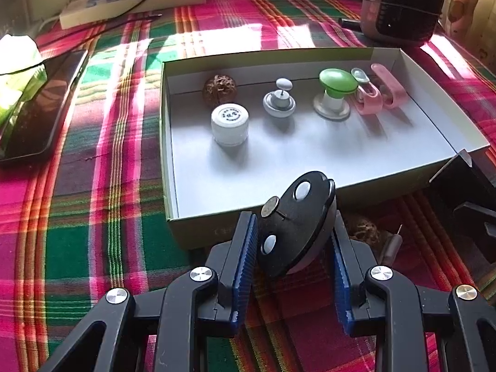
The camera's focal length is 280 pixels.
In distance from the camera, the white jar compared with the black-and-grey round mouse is farther.
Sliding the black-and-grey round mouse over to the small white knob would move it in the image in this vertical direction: up.
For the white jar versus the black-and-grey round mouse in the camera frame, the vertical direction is up.
